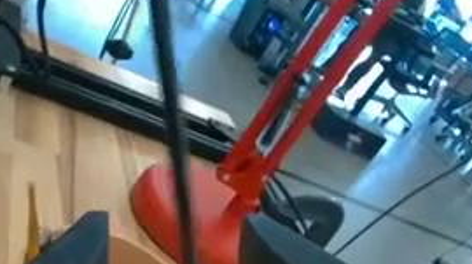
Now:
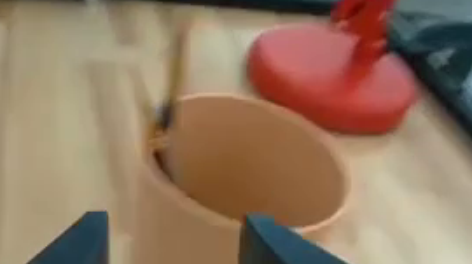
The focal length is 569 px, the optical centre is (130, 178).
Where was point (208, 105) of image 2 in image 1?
hidden
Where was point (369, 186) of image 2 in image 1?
out of view
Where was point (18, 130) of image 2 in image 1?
out of view
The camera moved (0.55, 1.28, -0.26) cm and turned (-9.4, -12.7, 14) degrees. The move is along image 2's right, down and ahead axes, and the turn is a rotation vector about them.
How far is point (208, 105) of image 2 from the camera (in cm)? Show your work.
Match in image 1: hidden, so can't triangulate
Depth: about 23.2 cm
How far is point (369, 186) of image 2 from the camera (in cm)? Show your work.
Match in image 1: out of view, so can't triangulate
Depth: about 41.4 cm
